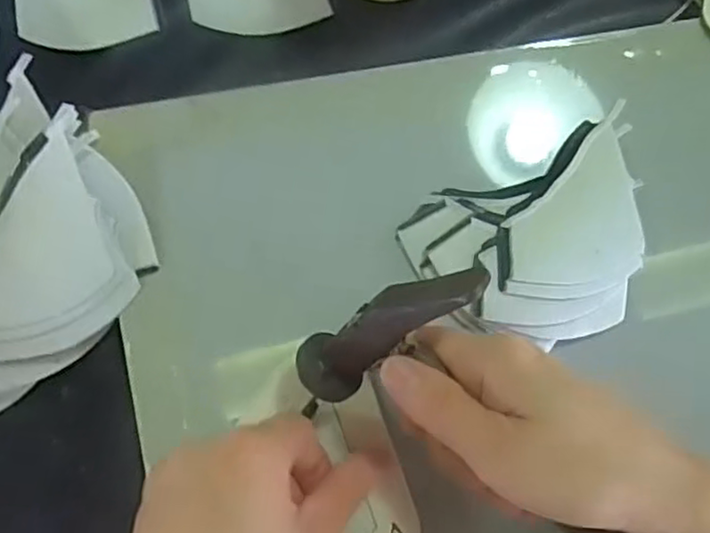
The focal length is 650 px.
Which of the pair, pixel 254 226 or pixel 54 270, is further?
pixel 254 226

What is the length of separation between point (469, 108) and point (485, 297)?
0.10 meters

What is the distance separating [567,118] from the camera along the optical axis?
0.33m

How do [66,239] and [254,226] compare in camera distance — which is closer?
[66,239]

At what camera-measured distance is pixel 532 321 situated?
0.29m

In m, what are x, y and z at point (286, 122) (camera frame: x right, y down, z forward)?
(-0.032, -0.070, 0.333)

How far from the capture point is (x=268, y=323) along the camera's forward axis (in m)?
0.34

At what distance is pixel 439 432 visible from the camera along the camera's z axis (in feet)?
0.77

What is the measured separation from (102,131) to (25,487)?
0.562 ft

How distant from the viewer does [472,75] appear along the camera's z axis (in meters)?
0.33

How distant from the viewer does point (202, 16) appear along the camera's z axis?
0.35 m

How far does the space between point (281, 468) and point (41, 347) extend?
5.16 inches

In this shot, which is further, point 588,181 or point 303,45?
point 303,45

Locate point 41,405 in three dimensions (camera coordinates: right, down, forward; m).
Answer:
(-0.148, 0.067, 0.325)

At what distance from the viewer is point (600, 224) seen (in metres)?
0.30

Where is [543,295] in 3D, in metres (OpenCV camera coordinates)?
(0.088, 0.014, 0.294)

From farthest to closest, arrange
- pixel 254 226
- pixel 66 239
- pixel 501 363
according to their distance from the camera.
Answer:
pixel 254 226 → pixel 66 239 → pixel 501 363

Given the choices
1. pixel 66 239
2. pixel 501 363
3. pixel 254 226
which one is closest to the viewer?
pixel 501 363

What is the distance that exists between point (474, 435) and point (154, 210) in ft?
0.60

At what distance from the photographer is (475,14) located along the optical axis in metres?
0.36

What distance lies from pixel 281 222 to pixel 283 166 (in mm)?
28

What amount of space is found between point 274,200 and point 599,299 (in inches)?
6.55

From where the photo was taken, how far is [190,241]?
0.32 metres
